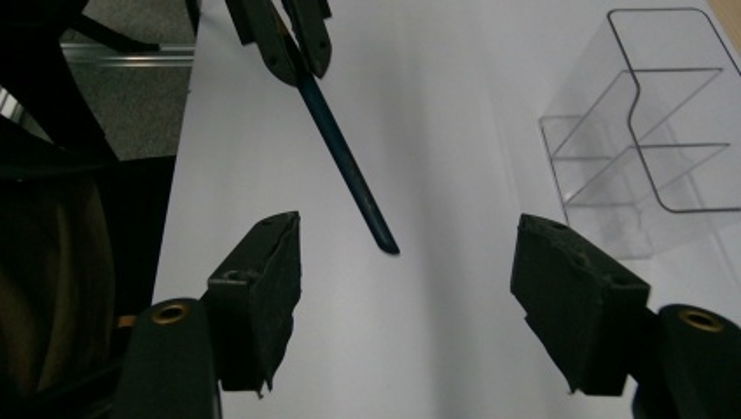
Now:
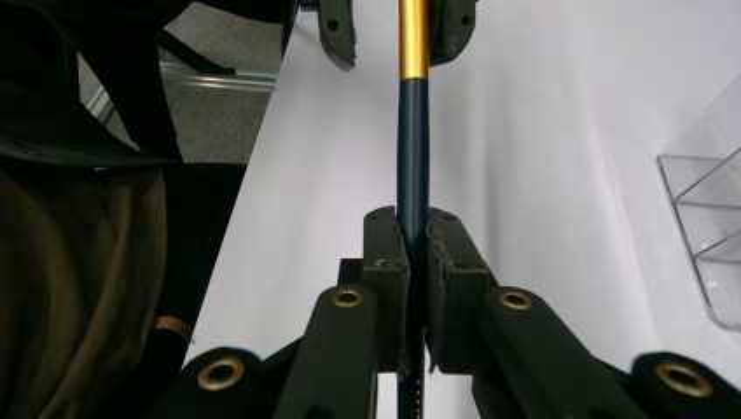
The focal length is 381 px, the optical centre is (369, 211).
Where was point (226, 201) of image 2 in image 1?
[165, 198]
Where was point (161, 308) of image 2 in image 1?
[119, 309]
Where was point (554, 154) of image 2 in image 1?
[453, 126]
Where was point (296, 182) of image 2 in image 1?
[222, 181]
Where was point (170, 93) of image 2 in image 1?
[91, 78]
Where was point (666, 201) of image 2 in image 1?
[546, 158]
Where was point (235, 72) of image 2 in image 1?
[159, 48]
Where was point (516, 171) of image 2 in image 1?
[420, 146]
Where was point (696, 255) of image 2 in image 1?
[566, 203]
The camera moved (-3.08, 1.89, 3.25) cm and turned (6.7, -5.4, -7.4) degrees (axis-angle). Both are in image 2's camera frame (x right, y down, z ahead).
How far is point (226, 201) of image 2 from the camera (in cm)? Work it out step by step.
In image 1: (165, 198)
Lens distortion: small
Corrected for the turn = (165, 198) rotated by (-6.7, 5.4, 7.4) degrees = (210, 219)
Parallax in y = 219 - 201 = 18 px
Pixels from centre = 219 - 211 = 8 px
Depth = (focal length × move down - pixels from centre × move ahead) / parallax = (381 × 1.89 - 8 × 3.25) / 18 = (720.09 - 26) / 18 = 694.09 / 18 = 38.6 cm
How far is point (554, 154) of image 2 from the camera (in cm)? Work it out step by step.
In image 1: (453, 126)
Lens distortion: small
Corrected for the turn = (453, 126) rotated by (-6.7, 5.4, 7.4) degrees = (497, 184)
Parallax in x = 497 - 554 = -57 px
Pixels from centre = 497 - 369 = 128 px
Depth = (focal length × move right - pixels from centre × move ahead) / parallax = (381 × (-3.08) - 128 × 3.25) / (-57) = (-1173.48 - 416) / (-57) = -1589.48 / (-57) = 27.9 cm
